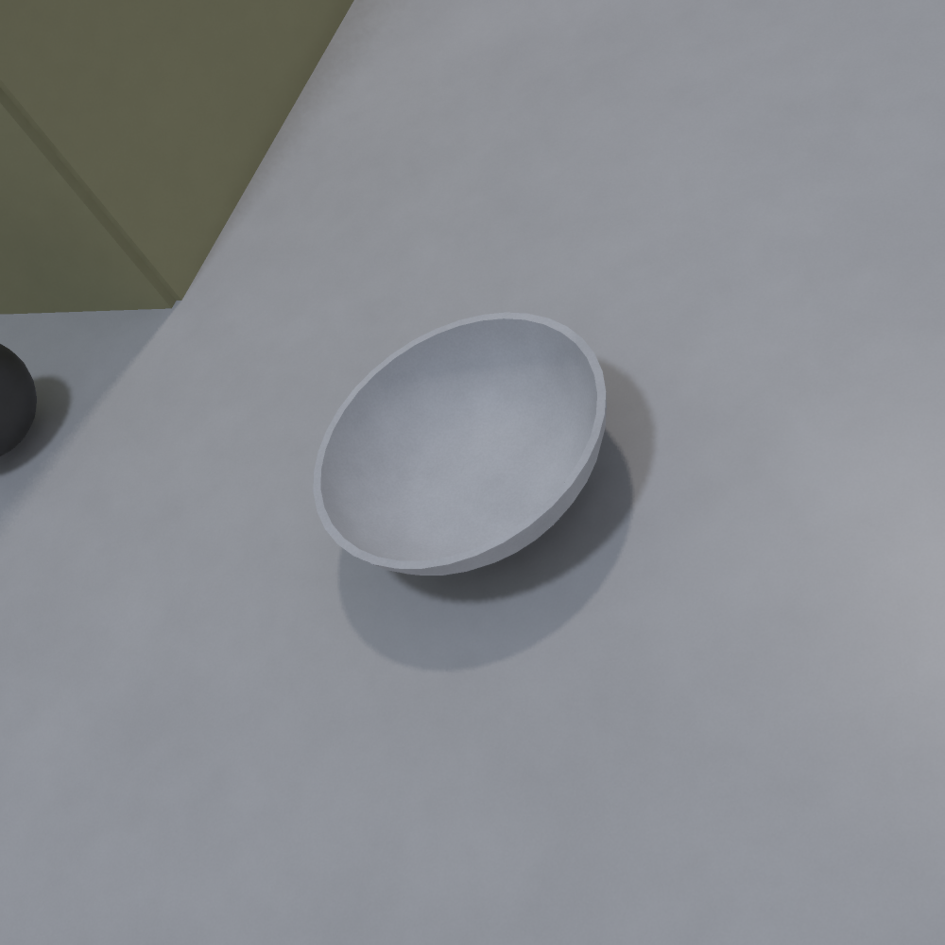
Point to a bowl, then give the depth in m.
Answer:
(462, 445), 0.516 m

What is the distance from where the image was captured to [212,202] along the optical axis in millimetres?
673

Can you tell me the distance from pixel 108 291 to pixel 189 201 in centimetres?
5.7

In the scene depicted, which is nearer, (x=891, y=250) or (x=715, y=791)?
(x=715, y=791)

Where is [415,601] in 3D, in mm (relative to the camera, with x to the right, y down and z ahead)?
(-20, 45, 486)

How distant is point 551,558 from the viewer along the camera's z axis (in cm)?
47.2

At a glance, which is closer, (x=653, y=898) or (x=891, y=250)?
(x=653, y=898)

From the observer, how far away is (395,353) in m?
0.52

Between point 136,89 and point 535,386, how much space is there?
25.2cm

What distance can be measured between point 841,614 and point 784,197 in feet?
0.61

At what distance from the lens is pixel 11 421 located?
2.018 feet

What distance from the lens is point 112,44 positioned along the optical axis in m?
0.61

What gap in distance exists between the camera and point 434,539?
494mm

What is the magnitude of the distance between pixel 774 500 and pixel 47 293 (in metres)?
0.40

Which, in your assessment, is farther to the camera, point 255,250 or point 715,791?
point 255,250

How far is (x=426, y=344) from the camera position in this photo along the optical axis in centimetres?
51.8

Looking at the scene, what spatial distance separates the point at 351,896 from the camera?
1.397 ft

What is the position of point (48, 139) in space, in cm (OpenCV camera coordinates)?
(-17.7, -13.9, 58.7)
